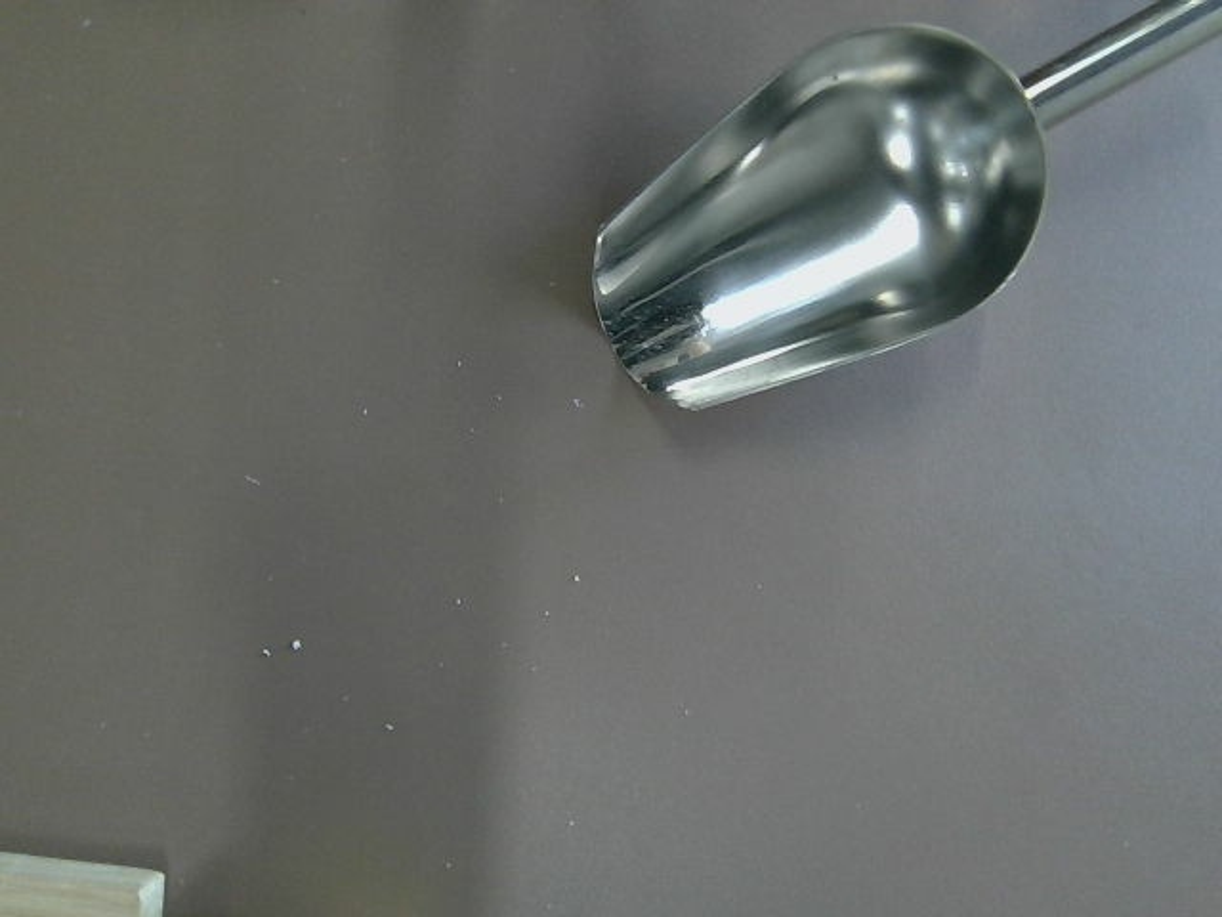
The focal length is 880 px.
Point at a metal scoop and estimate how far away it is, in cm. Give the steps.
Pixel: (831, 213)
Edges: (816, 47), (1001, 286)
Size in the image = √((1001 − 816)² + (286 − 47)²) = 302 px
True size ≈ 9.5 cm
Depth = focal length × true size / size in the image = 880 × 9.5 / 302 = 27.7 cm
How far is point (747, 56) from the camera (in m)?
0.317
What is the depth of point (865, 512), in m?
0.316
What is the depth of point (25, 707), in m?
0.313
